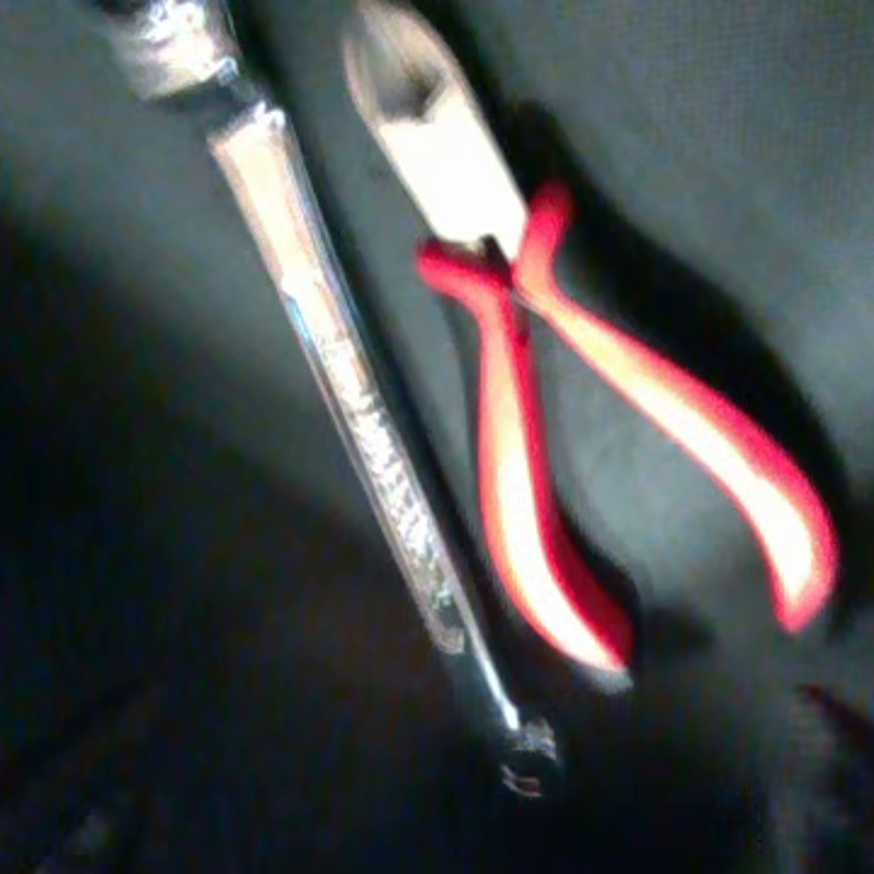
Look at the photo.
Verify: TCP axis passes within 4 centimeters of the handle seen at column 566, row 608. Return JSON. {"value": true}
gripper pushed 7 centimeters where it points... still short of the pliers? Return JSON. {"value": false}
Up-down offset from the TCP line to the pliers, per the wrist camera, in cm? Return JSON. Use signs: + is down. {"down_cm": -7.0}
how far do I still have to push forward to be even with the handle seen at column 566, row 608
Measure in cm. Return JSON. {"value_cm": 3.3}
